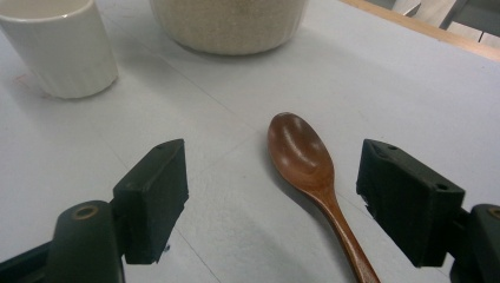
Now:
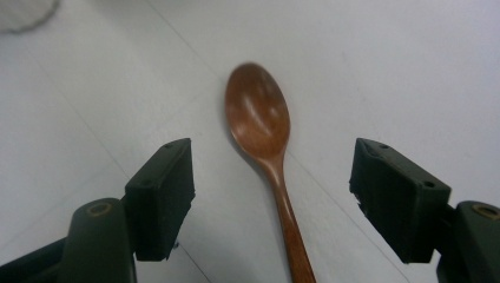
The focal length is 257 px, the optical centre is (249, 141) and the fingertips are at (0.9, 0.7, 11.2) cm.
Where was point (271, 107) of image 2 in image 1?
[312, 143]
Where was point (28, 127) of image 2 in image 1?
[69, 175]
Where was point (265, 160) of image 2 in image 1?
[315, 193]
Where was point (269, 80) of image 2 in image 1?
[305, 123]
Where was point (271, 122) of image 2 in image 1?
[314, 155]
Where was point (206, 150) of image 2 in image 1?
[252, 190]
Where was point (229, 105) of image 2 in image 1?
[272, 145]
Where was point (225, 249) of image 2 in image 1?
out of view
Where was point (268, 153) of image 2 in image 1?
[316, 185]
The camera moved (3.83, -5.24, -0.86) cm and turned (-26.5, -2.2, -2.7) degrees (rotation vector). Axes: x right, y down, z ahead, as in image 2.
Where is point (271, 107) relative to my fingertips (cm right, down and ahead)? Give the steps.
Match in image 1: (312, 143)
Lens distortion: small
With the camera's turn undone = (312, 143) rotated by (26.5, 2.2, 2.7) degrees = (333, 19)
Disparity in y = 19 - 107 = -88 px
Pixels from centre = 19 - 141 = -122 px
Depth = (focal length * move down - pixels from centre * move ahead) / disparity = (257 * (-5.24) - (-122) * (-0.86)) / (-88) = (-1346.68 - 104.92) / (-88) = -1451.6 / (-88) = 16.5 cm
Right of the camera = (x - centre x) * depth / focal length = (271 - 249) * 16.5 / 257 = 1.4 cm
Down from the camera = (y - centre y) * depth / focal length = (107 - 141) * 16.5 / 257 = -2.2 cm
From the fingertips = (right, down, depth) - fingertips = (1.4, -2.2, 16.5) - (0.9, 0.7, 11.2) = (0.5, -2.9, 5.3) cm
Would closing now pinch that exact spot? no
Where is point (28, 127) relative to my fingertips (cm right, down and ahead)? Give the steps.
Match in image 1: (69, 175)
Lens distortion: small
With the camera's turn undone = (69, 175) rotated by (26.5, 2.2, 2.7) degrees = (75, 45)
Disparity in y = 45 - 127 = -82 px
Pixels from centre = 45 - 141 = -96 px
Depth = (focal length * move down - pixels from centre * move ahead) / disparity = (257 * (-5.24) - (-96) * (-0.86)) / (-82) = (-1346.68 - 82.56) / (-82) = -1429.24 / (-82) = 17.4 cm
Right of the camera = (x - centre x) * depth / focal length = (28 - 249) * 17.4 / 257 = -15.0 cm
Down from the camera = (y - centre y) * depth / focal length = (127 - 141) * 17.4 / 257 = -0.9 cm
From the fingertips = (right, down, depth) - fingertips = (-15.0, -0.9, 17.4) - (0.9, 0.7, 11.2) = (-15.9, -1.6, 6.2) cm
Would closing now pinch that exact spot? no
